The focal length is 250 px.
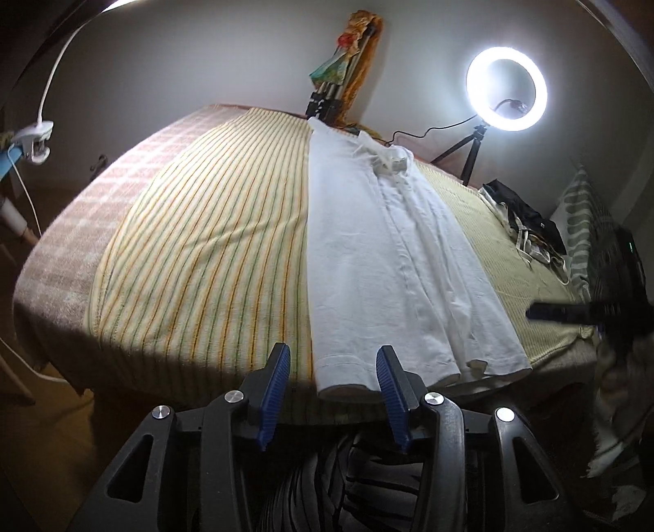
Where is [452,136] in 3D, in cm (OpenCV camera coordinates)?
(35.8, -42.9, 58.1)

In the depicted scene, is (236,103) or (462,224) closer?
(462,224)

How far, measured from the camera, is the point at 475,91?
422 mm

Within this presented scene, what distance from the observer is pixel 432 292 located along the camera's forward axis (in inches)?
8.86

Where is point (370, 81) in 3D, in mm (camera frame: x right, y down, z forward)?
(105, -517, 486)

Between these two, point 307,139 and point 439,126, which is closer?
point 307,139

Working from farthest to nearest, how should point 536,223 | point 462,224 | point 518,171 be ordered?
point 518,171
point 536,223
point 462,224

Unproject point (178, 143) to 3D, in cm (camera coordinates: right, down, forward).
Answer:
(-22.6, -20.9, 28.2)

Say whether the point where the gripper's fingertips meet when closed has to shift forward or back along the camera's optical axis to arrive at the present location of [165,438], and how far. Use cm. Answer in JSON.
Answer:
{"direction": "back", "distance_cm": 8.0}

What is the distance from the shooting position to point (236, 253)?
0.181 m

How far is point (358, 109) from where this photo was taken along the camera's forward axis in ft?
1.801

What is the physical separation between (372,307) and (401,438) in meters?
0.124

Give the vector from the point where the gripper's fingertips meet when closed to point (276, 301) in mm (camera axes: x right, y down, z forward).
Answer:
(-36, -23, 36)

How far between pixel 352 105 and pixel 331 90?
0.306ft

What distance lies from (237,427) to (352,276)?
0.154 m

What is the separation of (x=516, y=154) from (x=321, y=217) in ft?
2.710

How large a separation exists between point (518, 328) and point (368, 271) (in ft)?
0.711

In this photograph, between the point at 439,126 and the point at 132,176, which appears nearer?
the point at 132,176

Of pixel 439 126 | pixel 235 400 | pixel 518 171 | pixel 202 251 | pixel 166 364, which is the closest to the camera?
pixel 235 400

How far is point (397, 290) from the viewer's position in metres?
0.209

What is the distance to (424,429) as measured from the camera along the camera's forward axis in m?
0.066

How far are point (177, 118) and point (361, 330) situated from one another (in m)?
0.771

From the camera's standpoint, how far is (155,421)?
56 millimetres

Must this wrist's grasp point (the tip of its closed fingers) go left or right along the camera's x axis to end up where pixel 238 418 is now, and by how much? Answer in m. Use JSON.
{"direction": "left", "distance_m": 0.028}

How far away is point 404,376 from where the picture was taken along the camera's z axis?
8.9cm

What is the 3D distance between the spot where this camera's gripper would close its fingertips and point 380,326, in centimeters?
6.0

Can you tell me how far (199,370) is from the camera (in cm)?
12.5
